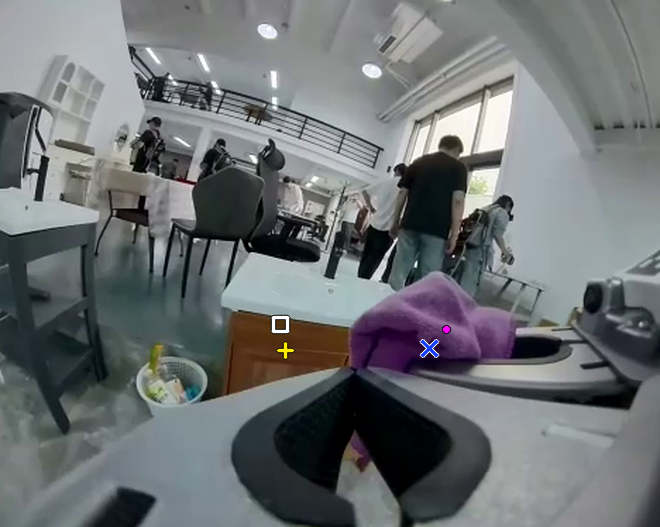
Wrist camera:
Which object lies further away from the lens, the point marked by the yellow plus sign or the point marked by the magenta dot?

point marked by the yellow plus sign

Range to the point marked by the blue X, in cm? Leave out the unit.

9.9

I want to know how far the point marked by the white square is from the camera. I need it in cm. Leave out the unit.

46.1

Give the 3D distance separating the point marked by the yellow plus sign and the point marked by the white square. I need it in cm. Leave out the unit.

7.1

